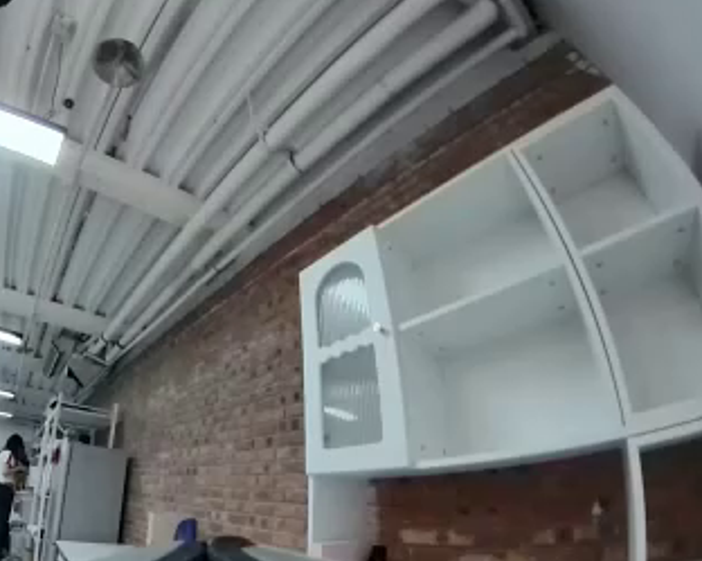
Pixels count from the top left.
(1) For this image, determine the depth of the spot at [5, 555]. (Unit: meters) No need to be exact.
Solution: 1.4 m
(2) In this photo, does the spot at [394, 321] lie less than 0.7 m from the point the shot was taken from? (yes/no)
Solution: no
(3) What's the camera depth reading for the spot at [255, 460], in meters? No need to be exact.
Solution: 1.4 m
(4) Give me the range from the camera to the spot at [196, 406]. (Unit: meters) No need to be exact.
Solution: 1.8 m
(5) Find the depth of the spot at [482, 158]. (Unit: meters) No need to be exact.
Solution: 1.3 m
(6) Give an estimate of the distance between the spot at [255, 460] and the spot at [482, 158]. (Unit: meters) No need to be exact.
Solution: 1.5 m
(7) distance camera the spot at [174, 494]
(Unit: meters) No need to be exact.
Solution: 1.6 m
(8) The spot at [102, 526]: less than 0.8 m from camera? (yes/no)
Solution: no
